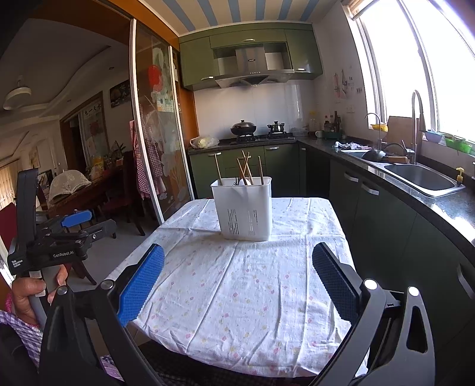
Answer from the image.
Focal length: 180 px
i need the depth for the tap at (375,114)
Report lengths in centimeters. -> Looks like 106 cm.
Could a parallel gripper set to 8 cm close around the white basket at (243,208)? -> No.
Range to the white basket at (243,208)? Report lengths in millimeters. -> Looks like 441 mm.
